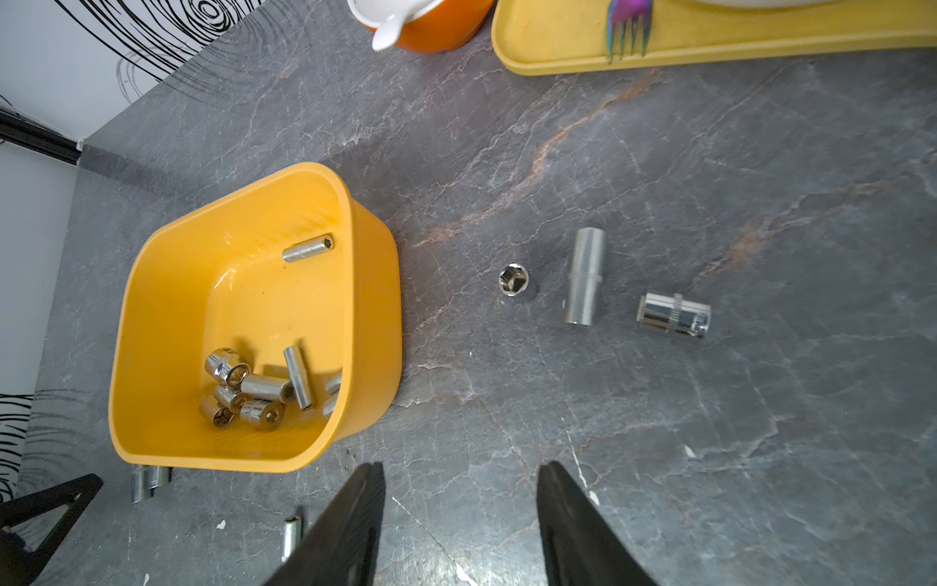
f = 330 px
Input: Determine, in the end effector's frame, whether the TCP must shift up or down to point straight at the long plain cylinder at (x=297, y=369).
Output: down
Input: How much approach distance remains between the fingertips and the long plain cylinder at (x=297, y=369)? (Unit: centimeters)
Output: ~13.3cm
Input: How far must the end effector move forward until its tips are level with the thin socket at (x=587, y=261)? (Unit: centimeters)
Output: ~9.6cm
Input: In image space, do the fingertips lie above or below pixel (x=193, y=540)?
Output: above
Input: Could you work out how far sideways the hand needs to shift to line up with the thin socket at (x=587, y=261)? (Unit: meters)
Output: right by 0.065m
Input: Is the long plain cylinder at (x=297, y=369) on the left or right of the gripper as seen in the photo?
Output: left
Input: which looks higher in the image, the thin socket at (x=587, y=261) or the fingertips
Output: the thin socket at (x=587, y=261)
